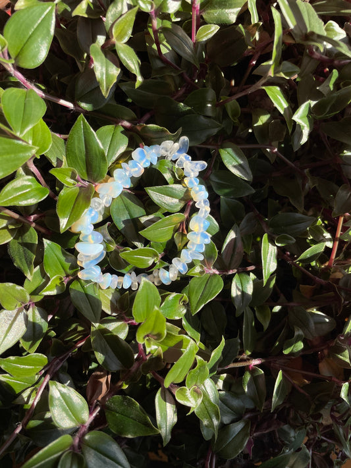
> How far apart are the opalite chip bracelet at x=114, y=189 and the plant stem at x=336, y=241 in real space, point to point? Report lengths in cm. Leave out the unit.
12.9
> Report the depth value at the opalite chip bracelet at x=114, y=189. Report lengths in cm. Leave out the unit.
23.5
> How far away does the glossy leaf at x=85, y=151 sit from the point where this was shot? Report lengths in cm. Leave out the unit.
23.1
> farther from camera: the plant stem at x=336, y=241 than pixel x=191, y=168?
yep
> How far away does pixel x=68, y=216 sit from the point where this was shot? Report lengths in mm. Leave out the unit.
226
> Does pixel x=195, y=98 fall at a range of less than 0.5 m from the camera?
yep
